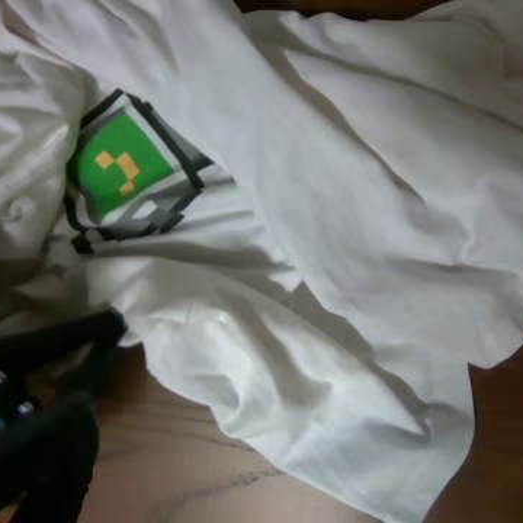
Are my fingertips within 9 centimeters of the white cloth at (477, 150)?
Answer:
no
